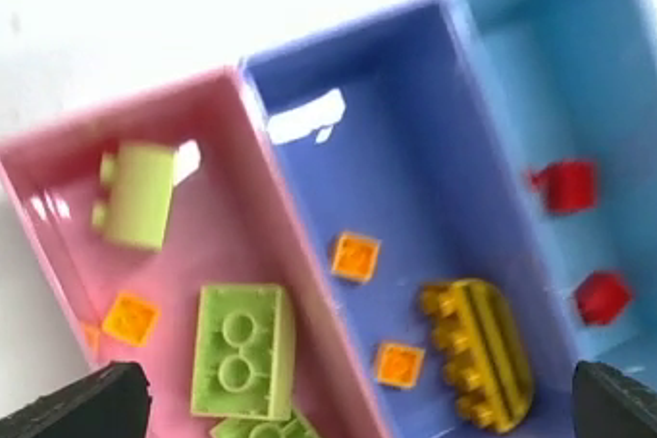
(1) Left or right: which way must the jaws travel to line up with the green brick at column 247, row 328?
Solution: left
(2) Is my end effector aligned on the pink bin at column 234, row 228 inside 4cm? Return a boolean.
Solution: false
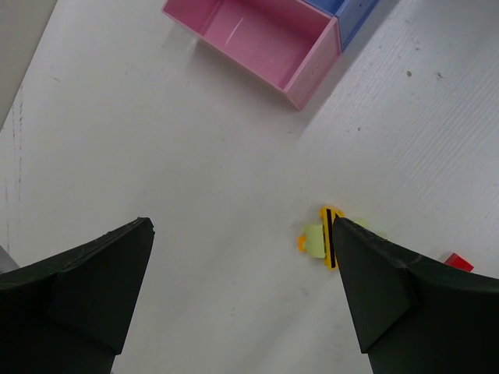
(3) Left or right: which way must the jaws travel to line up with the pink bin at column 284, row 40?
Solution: right
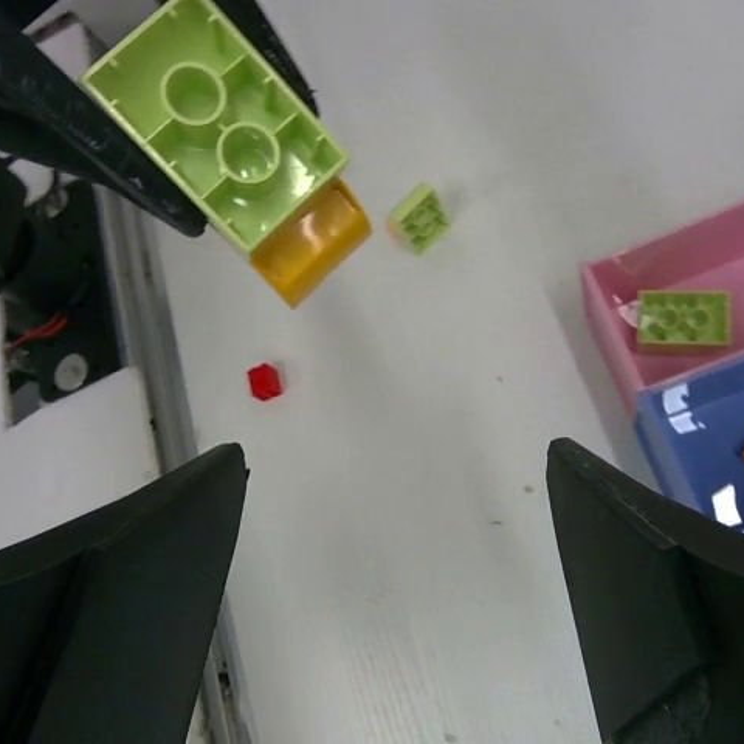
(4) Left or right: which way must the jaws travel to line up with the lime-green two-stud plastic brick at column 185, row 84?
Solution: left
